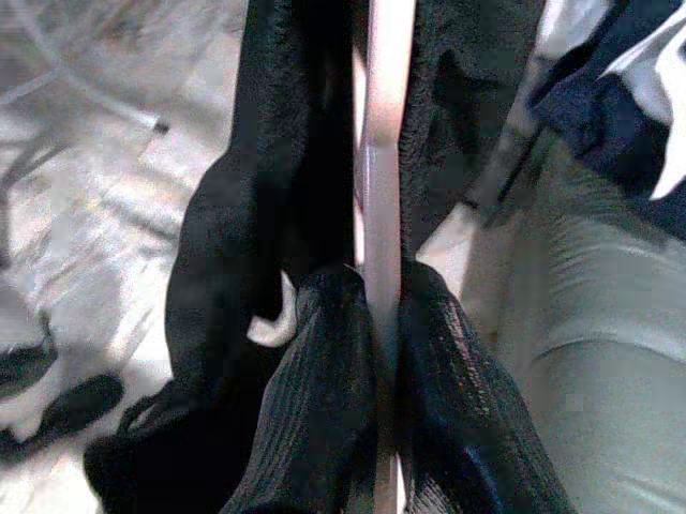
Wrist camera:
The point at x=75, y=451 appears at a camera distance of 0.642 m.
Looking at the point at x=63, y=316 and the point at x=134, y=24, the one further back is the point at x=134, y=24.
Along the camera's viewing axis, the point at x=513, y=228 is 1.034 m out.
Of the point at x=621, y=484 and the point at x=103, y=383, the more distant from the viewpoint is the point at x=103, y=383.
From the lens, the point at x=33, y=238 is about 0.819 m away.
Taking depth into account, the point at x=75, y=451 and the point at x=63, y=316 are 0.235 m apart.
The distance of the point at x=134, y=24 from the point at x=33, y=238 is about 0.750 m.
